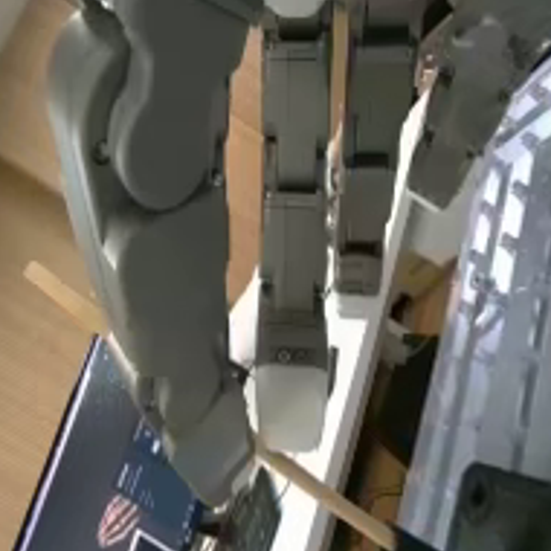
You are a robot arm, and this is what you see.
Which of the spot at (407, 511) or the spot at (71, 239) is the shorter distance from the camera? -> spot at (407, 511)
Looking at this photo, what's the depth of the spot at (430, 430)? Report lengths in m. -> 0.22
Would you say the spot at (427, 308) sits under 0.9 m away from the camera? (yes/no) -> no
